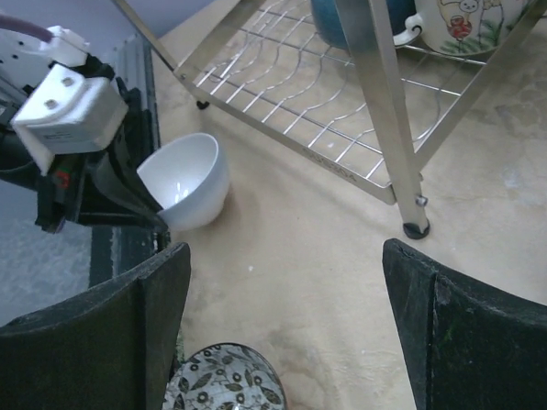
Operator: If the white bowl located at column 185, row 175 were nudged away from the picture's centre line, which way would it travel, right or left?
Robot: left
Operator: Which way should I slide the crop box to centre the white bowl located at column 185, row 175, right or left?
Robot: left
